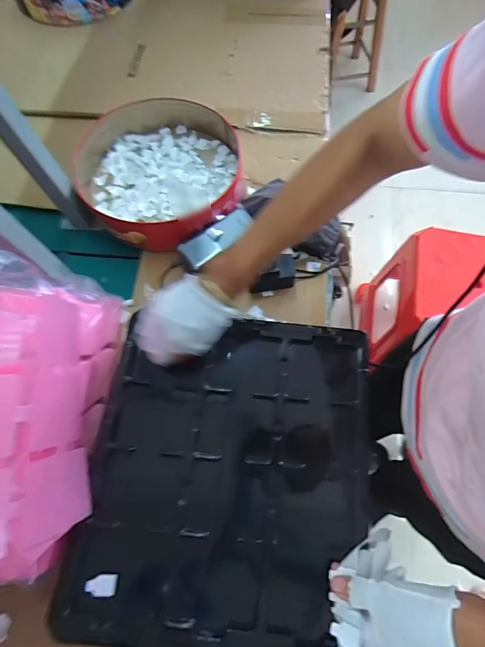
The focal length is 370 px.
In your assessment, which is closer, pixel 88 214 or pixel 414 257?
pixel 88 214

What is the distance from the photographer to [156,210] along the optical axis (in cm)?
65.2

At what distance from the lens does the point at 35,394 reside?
1.299 feet

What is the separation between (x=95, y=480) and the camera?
47.0 centimetres

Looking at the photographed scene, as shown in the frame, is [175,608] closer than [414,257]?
Yes

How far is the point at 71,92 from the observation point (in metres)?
0.886

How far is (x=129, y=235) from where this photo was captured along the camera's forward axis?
2.023 ft

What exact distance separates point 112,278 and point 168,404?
0.839ft

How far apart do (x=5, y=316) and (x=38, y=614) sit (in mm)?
357

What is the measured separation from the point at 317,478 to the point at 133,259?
1.576 ft

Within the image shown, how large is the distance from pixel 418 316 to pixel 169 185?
1.970 ft

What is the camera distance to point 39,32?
2.866ft

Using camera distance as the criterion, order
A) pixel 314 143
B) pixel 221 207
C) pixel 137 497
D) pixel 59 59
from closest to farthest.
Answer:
1. pixel 137 497
2. pixel 221 207
3. pixel 314 143
4. pixel 59 59

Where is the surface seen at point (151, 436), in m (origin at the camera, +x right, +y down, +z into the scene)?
(-0.116, 0.145, 0.507)

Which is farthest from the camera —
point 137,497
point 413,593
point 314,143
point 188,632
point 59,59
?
point 59,59

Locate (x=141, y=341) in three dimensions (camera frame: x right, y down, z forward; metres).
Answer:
(-0.124, 0.020, 0.482)

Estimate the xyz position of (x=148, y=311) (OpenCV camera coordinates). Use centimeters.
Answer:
(-11.4, -1.7, 47.2)

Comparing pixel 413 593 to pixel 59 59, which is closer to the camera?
pixel 413 593

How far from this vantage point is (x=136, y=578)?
1.470 ft

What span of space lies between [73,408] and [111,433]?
6.1 cm

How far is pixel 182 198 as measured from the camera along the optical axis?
65.0 centimetres

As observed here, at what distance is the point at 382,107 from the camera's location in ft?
1.042

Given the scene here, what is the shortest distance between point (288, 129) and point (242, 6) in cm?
39.6
